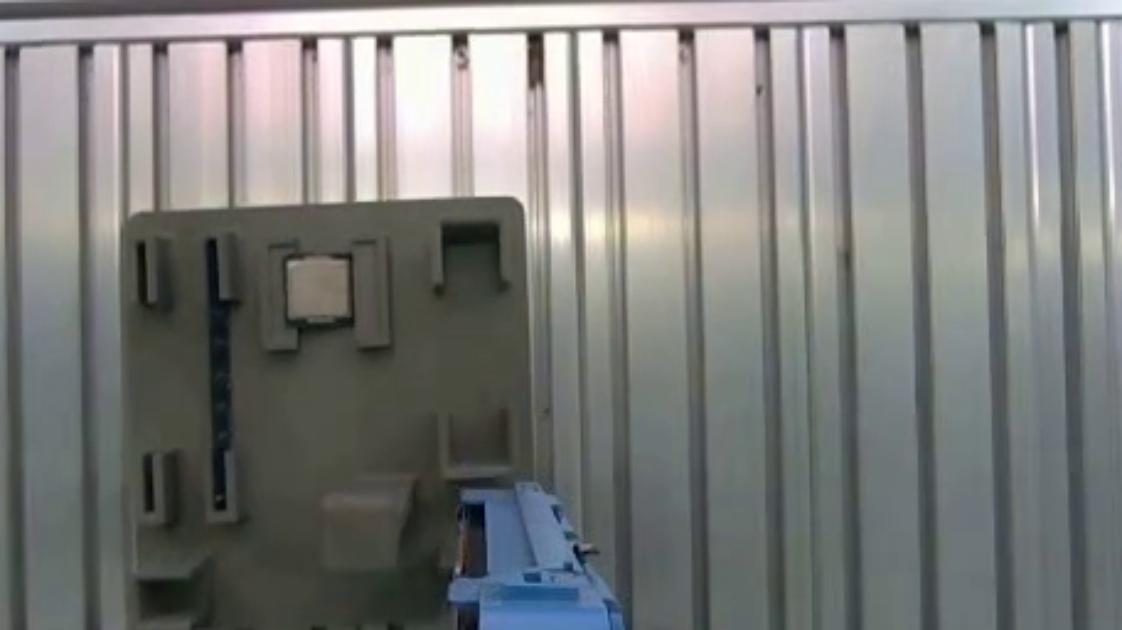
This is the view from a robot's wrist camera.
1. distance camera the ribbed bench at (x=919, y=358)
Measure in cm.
51.4 centimeters
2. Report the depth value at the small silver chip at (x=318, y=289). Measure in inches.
19.6 inches
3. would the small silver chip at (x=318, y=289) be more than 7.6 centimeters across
no
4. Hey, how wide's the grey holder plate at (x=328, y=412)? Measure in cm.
21.2 centimeters
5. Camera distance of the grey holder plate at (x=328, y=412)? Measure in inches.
19.9 inches
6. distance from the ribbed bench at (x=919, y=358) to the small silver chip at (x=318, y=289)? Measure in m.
0.316 meters
